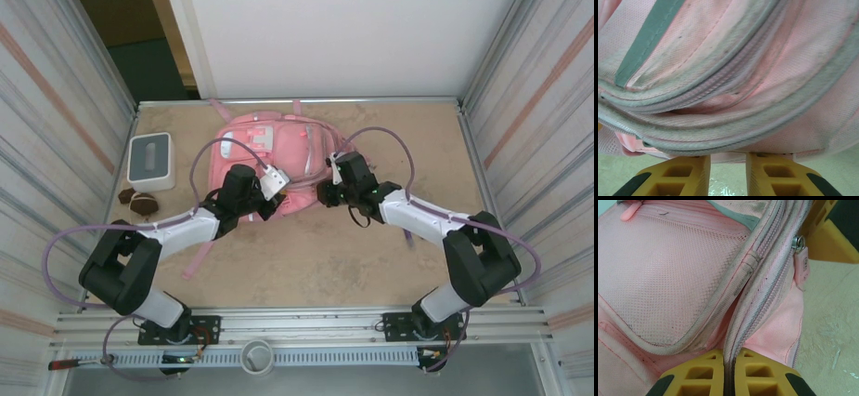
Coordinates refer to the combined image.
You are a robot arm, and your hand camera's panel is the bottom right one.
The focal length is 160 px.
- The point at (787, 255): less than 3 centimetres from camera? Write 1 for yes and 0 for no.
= 0
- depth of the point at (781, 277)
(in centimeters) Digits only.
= 8.3
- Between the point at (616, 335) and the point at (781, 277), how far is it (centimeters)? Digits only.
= 11.7
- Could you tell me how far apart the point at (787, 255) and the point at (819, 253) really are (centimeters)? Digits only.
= 2.6
